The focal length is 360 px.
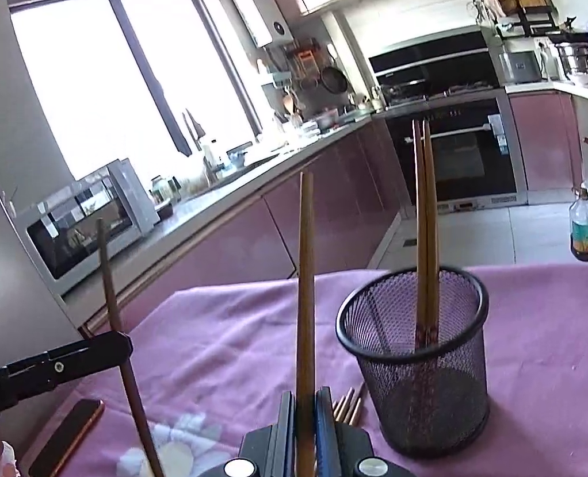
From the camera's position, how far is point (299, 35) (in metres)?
2.61

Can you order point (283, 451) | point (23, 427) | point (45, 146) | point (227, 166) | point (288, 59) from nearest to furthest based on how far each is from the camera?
point (283, 451)
point (23, 427)
point (45, 146)
point (227, 166)
point (288, 59)

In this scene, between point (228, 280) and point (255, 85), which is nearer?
point (228, 280)

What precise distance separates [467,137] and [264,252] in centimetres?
162.0

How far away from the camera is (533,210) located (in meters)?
1.87

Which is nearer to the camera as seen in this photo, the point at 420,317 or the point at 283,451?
the point at 283,451

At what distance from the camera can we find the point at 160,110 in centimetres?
172.3

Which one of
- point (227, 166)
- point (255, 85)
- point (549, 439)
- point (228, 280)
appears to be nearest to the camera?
point (549, 439)

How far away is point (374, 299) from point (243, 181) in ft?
3.30

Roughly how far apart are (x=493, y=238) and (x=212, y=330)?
71.10 inches

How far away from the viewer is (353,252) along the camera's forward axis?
1.73 metres

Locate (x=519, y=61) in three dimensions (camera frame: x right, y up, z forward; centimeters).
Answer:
(134.2, 118.6, 166.1)

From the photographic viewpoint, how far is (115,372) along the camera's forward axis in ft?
1.48

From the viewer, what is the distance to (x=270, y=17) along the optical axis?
224.6cm

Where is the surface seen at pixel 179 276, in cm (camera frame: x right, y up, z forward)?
(-28.6, -8.6, 84.6)

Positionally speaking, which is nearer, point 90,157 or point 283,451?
point 283,451

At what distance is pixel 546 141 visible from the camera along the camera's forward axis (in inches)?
67.93

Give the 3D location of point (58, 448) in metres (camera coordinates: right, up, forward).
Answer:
(-0.311, -0.249, 0.319)

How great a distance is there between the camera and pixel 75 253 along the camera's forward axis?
0.81m

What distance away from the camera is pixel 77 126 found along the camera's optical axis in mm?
1318

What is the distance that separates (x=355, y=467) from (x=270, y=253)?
110.1 cm

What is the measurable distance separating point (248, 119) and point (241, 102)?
13.5cm

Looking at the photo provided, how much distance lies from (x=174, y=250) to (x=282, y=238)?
1.505ft
